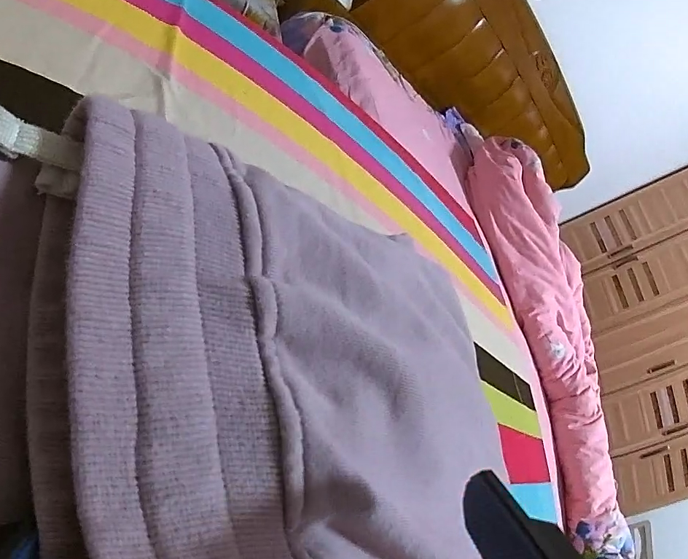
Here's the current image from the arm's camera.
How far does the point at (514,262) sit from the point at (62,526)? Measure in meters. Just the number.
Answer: 1.314
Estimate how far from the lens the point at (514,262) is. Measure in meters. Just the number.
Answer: 1.260
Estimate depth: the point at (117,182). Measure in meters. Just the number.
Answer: 0.127
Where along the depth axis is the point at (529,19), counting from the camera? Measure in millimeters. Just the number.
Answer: 1496
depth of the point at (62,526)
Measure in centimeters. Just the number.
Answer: 7.8
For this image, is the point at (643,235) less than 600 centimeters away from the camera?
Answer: yes
